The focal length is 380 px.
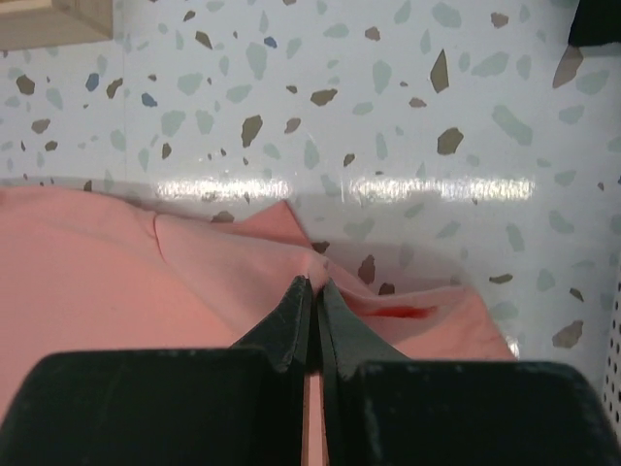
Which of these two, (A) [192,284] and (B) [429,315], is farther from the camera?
(A) [192,284]

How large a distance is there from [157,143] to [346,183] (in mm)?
156

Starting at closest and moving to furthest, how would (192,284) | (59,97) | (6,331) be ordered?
(192,284) < (59,97) < (6,331)

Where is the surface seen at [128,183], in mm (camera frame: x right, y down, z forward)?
(-156, -46, 312)

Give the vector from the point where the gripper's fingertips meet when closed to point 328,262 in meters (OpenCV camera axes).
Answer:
(0.009, -0.001, 0.124)

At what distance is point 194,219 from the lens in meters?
0.299

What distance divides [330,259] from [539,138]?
0.156 meters

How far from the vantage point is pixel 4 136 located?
339mm

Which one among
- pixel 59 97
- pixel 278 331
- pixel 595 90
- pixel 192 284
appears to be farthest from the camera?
pixel 59 97

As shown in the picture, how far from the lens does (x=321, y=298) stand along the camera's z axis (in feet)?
0.384

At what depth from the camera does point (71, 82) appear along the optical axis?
317 mm

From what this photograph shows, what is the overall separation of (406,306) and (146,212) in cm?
21.3

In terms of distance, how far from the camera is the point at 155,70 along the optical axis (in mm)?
297

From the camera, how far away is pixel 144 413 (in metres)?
0.031

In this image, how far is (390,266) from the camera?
265 mm

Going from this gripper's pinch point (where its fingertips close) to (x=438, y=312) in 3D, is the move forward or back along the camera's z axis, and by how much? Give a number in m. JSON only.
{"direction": "forward", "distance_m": 0.092}

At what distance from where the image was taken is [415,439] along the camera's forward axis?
0.029m

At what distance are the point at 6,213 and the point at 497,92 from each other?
1.339 feet

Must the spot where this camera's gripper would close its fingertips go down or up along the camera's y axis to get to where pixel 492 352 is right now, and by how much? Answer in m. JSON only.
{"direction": "down", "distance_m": 0.056}

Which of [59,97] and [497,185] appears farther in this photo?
[59,97]

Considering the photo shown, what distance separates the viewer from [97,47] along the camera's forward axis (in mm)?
308

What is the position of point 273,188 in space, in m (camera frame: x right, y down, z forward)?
(-0.033, -0.037, 0.282)

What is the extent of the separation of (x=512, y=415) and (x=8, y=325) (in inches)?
17.86

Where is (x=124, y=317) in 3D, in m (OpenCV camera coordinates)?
(-0.164, 0.067, 0.320)

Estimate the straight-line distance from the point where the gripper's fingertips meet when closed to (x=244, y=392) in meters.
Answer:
0.116

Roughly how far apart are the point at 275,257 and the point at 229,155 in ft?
0.285

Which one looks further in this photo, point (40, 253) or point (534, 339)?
point (40, 253)
